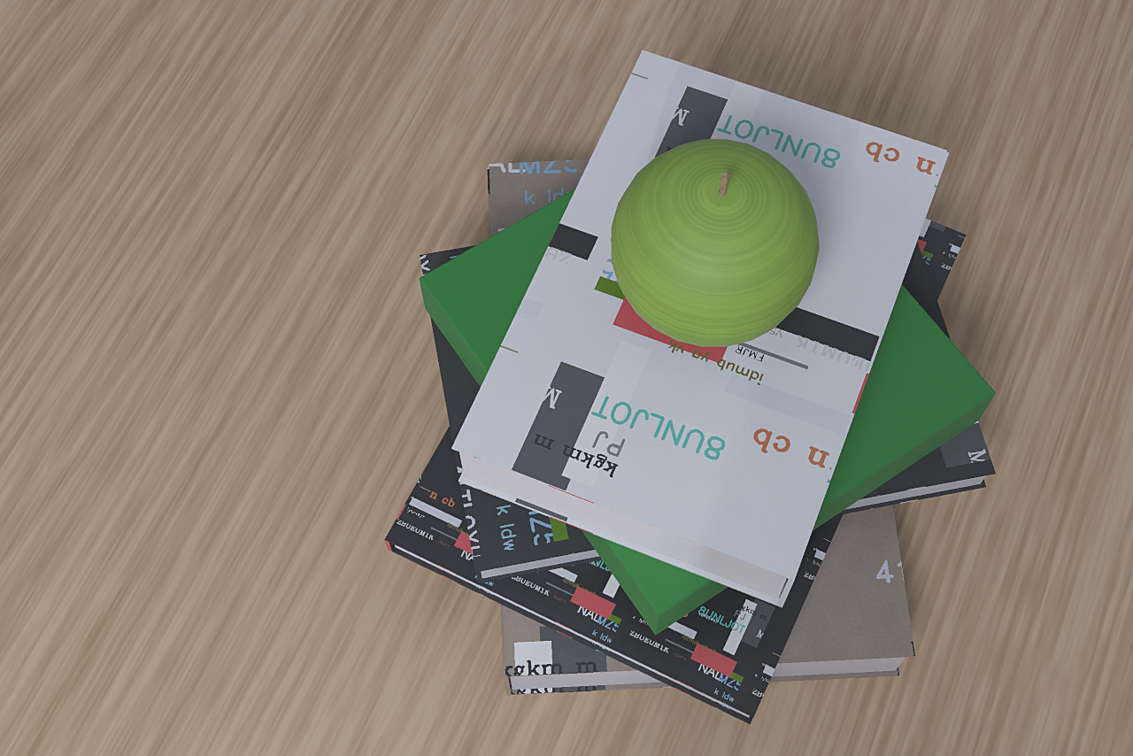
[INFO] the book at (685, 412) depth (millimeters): 528
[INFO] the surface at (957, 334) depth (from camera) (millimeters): 677
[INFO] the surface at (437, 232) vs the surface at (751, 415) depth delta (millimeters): 174
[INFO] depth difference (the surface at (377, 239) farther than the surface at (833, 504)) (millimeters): 145
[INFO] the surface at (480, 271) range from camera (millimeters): 590
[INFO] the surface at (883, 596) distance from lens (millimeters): 592
